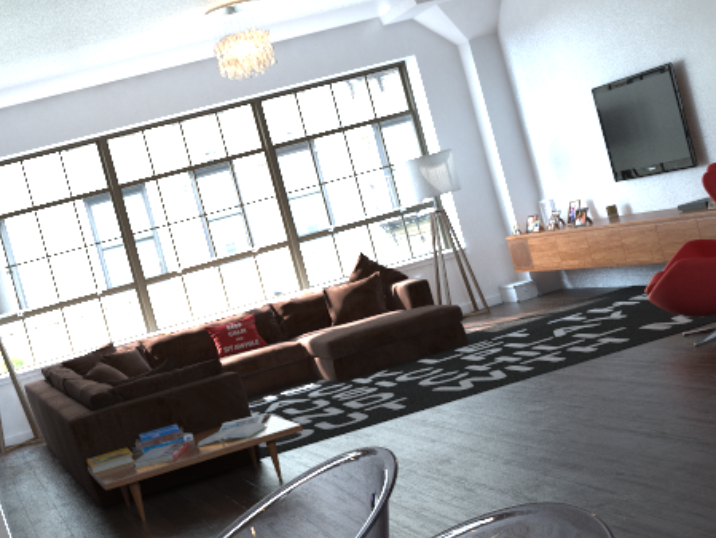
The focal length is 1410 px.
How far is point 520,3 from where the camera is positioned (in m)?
13.2

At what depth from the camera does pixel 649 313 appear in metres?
10.5

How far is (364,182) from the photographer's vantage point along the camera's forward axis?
14.0 metres

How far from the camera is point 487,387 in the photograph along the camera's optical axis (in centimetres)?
899

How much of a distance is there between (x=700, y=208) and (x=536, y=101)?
3.00 m

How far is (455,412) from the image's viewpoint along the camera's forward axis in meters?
8.38

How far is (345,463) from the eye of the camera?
213 cm

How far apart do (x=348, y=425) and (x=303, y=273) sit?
503 cm

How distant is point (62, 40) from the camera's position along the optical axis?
32.7 feet

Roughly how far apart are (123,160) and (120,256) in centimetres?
92

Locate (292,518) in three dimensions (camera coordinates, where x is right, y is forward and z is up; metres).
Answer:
(-0.10, 2.20, -0.39)

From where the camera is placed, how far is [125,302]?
13.4 meters

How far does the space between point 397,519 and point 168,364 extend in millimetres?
2944

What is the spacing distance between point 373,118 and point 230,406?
626cm

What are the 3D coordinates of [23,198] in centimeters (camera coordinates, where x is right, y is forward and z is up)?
(-315, 1310, 66)

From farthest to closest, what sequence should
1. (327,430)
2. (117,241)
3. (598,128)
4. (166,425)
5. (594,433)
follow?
(117,241) → (598,128) → (327,430) → (166,425) → (594,433)

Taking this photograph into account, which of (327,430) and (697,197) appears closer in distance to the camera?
(327,430)

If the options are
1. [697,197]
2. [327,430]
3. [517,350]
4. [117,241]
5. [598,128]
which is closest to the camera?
[327,430]

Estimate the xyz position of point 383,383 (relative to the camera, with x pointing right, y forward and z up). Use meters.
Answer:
(0.18, 10.36, -0.84)

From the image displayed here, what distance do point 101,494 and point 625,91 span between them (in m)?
5.77

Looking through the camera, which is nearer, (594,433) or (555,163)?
(594,433)

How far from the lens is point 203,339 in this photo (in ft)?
39.8
